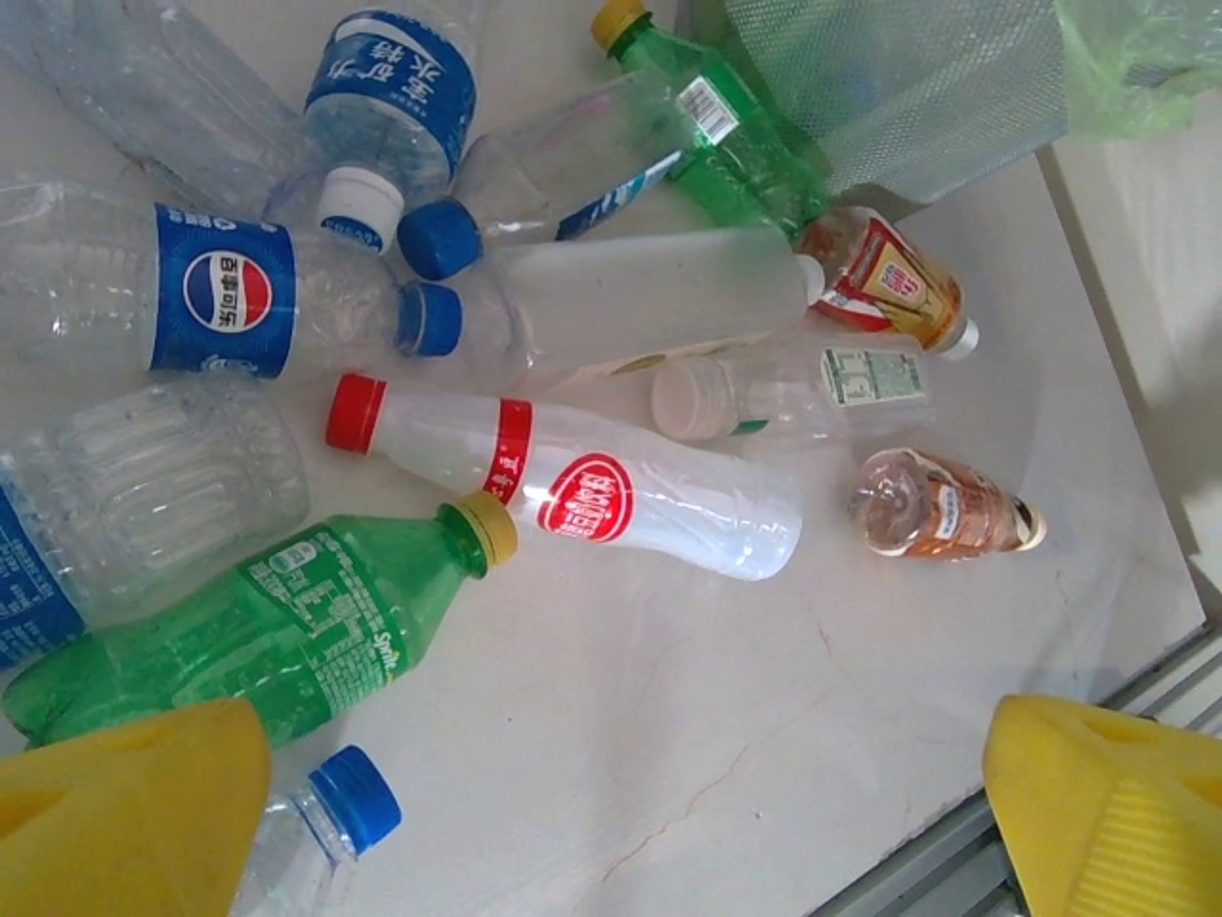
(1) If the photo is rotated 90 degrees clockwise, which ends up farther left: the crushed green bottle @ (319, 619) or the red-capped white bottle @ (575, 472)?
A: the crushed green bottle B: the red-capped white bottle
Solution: A
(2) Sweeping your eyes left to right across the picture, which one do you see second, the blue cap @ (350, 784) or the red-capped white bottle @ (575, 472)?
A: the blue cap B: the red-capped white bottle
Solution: B
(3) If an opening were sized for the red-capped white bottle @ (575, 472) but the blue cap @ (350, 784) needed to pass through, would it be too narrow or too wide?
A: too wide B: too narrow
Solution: A
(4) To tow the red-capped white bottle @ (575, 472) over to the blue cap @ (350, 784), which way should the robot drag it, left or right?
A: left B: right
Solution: A
